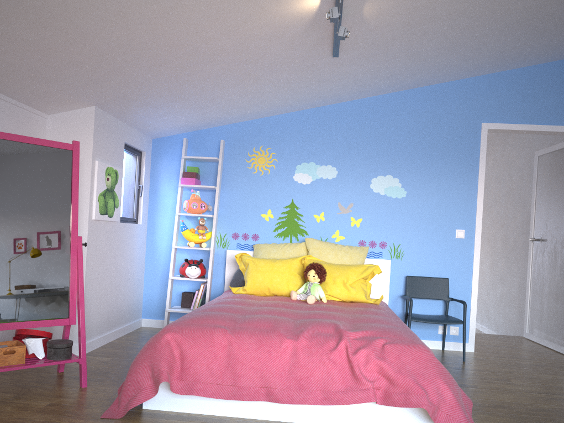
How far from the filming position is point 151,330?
4598 mm

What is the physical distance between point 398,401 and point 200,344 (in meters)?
1.05

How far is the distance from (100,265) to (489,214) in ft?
19.0

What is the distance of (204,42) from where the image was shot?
2.92 meters

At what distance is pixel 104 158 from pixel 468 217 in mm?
3236

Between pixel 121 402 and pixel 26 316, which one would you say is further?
pixel 26 316

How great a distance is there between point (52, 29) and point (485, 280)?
22.0 ft

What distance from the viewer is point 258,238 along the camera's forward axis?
4711 millimetres

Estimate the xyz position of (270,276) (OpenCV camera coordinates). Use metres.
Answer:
(-0.10, 0.53, 3.99)

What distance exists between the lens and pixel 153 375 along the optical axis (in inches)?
96.1

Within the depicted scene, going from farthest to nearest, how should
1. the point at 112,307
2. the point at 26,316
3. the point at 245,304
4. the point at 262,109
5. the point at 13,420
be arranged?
the point at 262,109 → the point at 112,307 → the point at 245,304 → the point at 26,316 → the point at 13,420

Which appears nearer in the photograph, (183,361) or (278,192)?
(183,361)

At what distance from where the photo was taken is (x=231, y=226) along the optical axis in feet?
15.6

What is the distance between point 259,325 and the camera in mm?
2747

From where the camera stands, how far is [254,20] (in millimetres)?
2762

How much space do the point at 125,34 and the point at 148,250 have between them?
8.41 feet

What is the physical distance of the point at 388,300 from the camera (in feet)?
14.7

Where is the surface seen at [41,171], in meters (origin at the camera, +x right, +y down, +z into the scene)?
(-1.43, -0.24, 2.93)

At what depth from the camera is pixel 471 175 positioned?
4.58m

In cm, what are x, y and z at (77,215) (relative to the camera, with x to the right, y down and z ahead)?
(-127, 2, 304)

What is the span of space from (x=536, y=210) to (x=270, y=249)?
3063 mm

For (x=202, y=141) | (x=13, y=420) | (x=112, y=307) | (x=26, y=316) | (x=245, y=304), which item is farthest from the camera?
(x=202, y=141)

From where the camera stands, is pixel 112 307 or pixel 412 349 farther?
pixel 112 307
